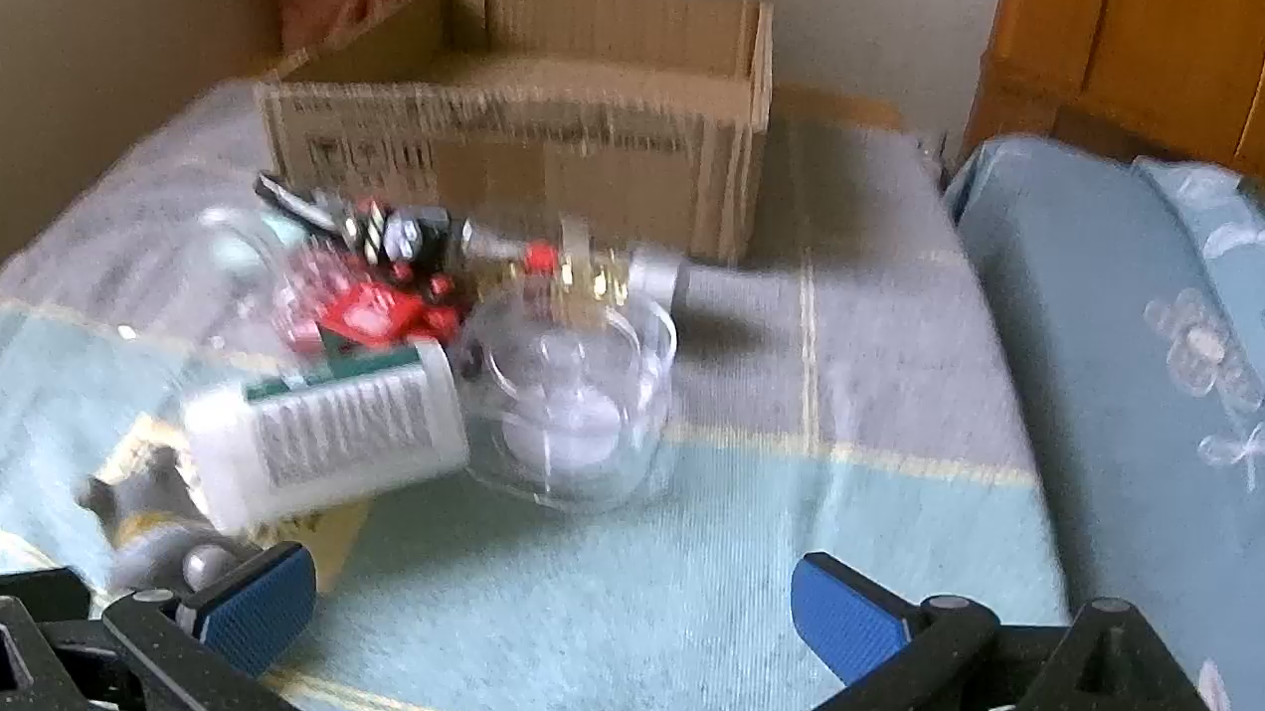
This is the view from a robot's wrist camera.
Query: How about the white bottle seen at x=345, y=429, does it exceed 3.1 cm across? (yes/no)
Result: yes
Query: I want to know how far the cardboard box seen at x=494, y=96 is from the white bottle seen at x=345, y=429. Measure in centimeters. Reply in plain English.
Result: Straight-line distance, the cardboard box seen at x=494, y=96 to the white bottle seen at x=345, y=429: 18.0 cm.
Query: What's the camera's distance to the white bottle seen at x=345, y=429? Measure in centimeters. Reply in plain English.
Result: The range from the camera to the white bottle seen at x=345, y=429 is 21.2 cm.
